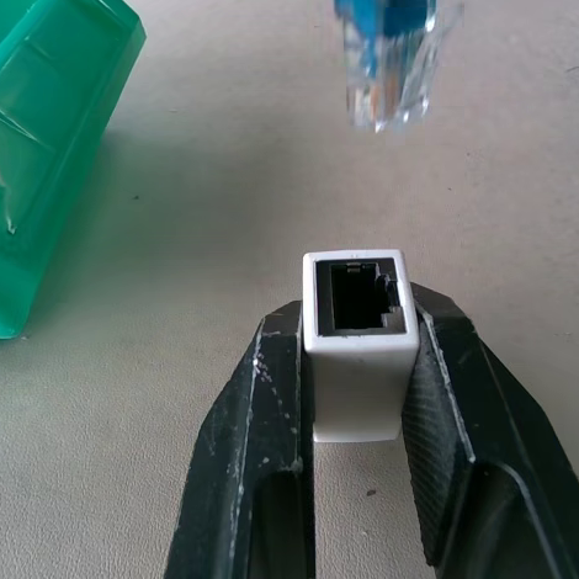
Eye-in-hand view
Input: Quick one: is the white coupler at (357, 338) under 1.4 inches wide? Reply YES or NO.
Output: YES
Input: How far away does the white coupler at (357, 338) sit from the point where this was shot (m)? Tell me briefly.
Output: The white coupler at (357, 338) lies at roughly 0.076 metres from the camera.
